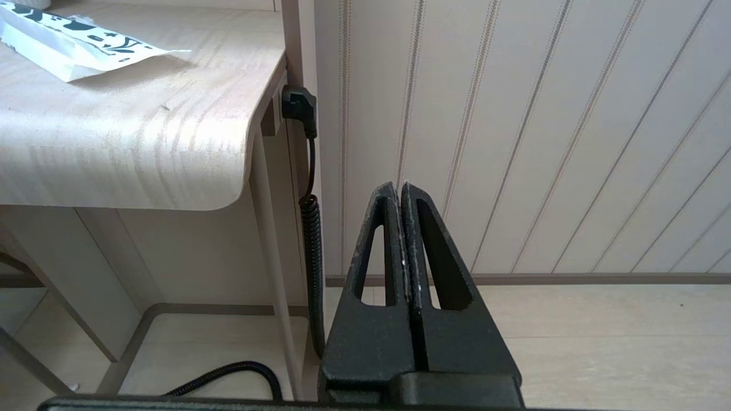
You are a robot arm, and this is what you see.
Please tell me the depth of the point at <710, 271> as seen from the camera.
1116 mm.

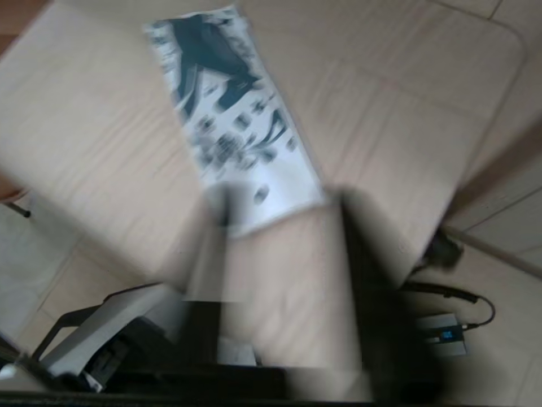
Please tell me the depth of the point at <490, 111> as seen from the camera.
285 mm.

